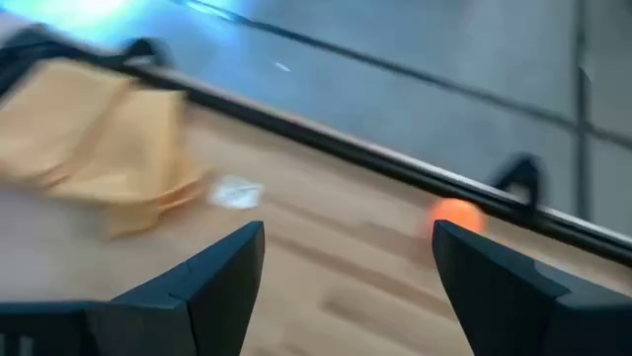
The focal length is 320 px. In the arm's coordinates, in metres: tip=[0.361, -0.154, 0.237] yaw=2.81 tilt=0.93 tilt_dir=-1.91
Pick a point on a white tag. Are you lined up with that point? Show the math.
White tag: at (235, 193)
Spot straight below the gripper: (328, 332)
Error right in the image: about -0.113 m
Error up in the image: about 0.155 m
Image right, in the arm's axes = (cos(yaw), sin(yaw)) = (cos(2.81), sin(2.81)) = (-0.946, 0.326)
Image up, in the arm's axes = (-sin(yaw), cos(yaw)) = (-0.326, -0.946)
Move = error right * image right + error up * image up = -0.113 * (-0.946, 0.326) + 0.155 * (-0.326, -0.946) = (0.056, -0.183) m
Goal = tip + move = (0.361, -0.154) + (0.056, -0.183) = (0.417, -0.337) m
Length of the move = sqrt(0.056^2 + (-0.183)^2) = 0.191 m
Lined up (within 0.02 m)? 0.191 >= 0.02, so no
